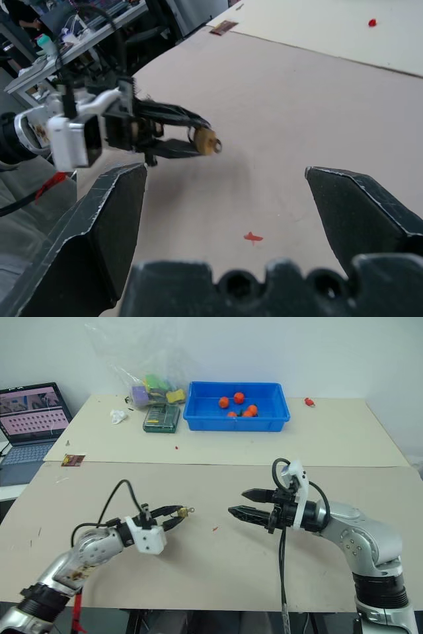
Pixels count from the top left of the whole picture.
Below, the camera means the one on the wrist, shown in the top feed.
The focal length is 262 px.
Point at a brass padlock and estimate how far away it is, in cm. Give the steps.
Location: (205, 141)
Edges: (198, 128), (213, 153)
Size in pixels = sqrt((213 - 198)^2 + (153 - 128)^2) = 29 px
Physical size ≈ 2.9 cm
Distance from the camera = focal length * physical size / size in pixels = 262 * 2.9 / 29 = 26.2 cm
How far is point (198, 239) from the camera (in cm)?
24.1
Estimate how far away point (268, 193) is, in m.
0.24
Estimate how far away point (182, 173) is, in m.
0.31
